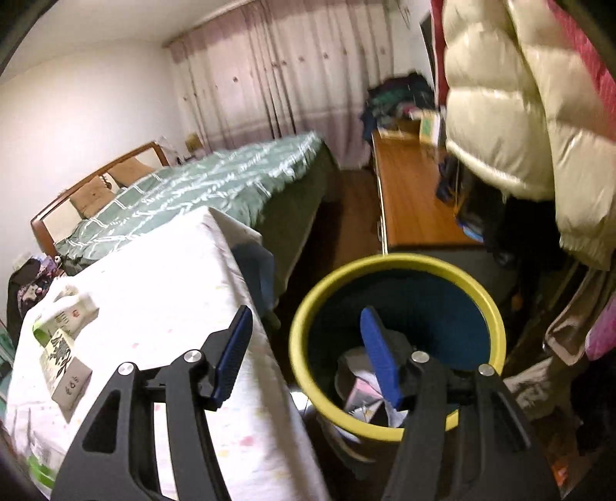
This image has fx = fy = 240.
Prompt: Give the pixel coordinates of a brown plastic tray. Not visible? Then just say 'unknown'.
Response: unknown

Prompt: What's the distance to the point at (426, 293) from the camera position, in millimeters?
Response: 297 millimetres

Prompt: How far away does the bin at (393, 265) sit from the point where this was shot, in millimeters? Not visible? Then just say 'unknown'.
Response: 304 millimetres

